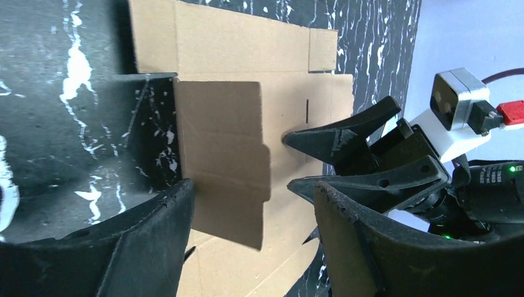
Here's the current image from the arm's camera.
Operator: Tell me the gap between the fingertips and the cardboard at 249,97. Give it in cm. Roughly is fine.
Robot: About 5 centimetres.
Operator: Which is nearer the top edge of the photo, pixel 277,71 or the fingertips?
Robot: Pixel 277,71.
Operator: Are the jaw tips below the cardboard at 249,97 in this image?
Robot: Yes.
